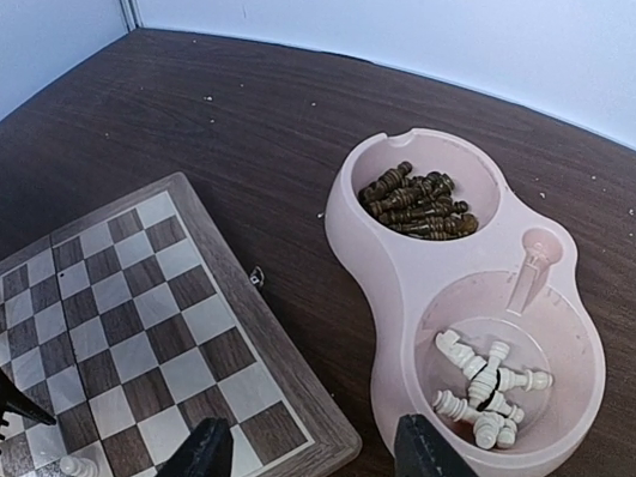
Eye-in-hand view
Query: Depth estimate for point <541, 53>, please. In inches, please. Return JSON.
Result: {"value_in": 16.9}
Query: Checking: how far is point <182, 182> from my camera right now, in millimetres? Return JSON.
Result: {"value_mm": 358}
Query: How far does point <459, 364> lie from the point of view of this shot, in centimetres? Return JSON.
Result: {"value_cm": 24.6}
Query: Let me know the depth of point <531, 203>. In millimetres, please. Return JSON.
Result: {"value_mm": 359}
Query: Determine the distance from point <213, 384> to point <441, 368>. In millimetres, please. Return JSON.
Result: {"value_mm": 149}
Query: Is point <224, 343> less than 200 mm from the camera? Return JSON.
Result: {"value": false}
